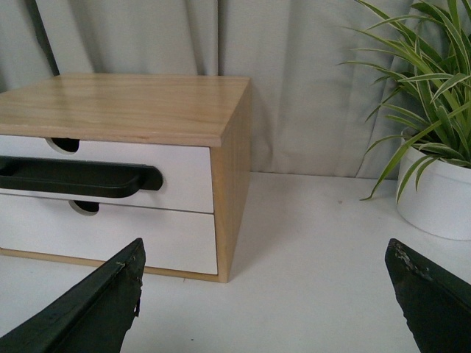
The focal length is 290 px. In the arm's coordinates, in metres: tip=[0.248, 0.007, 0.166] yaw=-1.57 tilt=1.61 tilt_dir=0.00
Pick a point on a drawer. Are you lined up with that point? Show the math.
Drawer: at (37, 224)
Spot straight below the gripper: below the image
Offset right in the image ~ -0.268 m
Offset up in the image ~ 0.227 m
Image right, in the arm's axes = (cos(yaw), sin(yaw)) = (cos(-1.57), sin(-1.57)) = (0.001, -1.000)
Image up, in the arm's axes = (-sin(yaw), cos(yaw)) = (1.000, 0.001)
Move = offset right * image right + offset up * image up = -0.268 * (0.001, -1.000) + 0.227 * (1.000, 0.001) = (0.227, 0.268) m
Goal = tip + move = (0.248, 0.007) + (0.227, 0.268) = (0.475, 0.275) m
Distance to move = sqrt(0.227**2 + 0.268**2) = 0.351 m
Lined up (within 0.02 m)? 0.351 >= 0.02, so no
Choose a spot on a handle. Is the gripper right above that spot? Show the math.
Handle: at (100, 179)
Spot straight below the gripper: below the image
Offset right in the image ~ -0.143 m
Offset up in the image ~ 0.177 m
Image right, in the arm's axes = (cos(yaw), sin(yaw)) = (cos(-1.57), sin(-1.57)) = (0.001, -1.000)
Image up, in the arm's axes = (-sin(yaw), cos(yaw)) = (1.000, 0.001)
Move = offset right * image right + offset up * image up = -0.143 * (0.001, -1.000) + 0.177 * (1.000, 0.001) = (0.177, 0.143) m
Goal = tip + move = (0.248, 0.007) + (0.177, 0.143) = (0.425, 0.150) m
Distance to move = sqrt(0.177**2 + 0.143**2) = 0.228 m
Lined up (within 0.02 m)? 0.228 >= 0.02, so no
